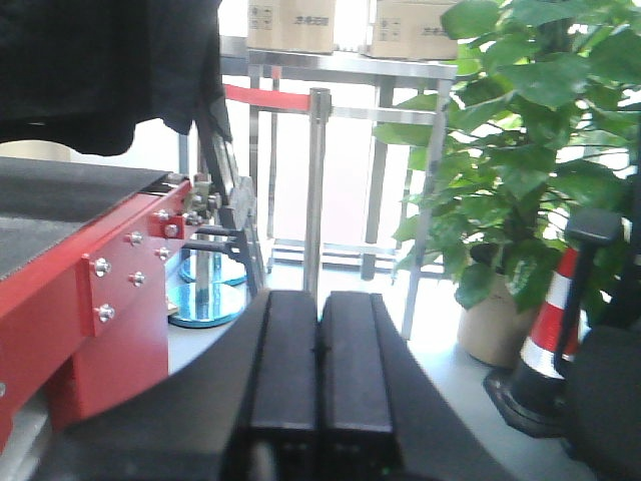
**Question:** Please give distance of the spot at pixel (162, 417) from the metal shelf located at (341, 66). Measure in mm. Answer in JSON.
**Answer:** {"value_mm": 1455}

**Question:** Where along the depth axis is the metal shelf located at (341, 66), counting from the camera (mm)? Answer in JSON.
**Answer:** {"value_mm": 1442}

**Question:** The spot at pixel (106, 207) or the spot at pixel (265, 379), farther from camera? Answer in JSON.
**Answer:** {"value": "spot at pixel (106, 207)"}

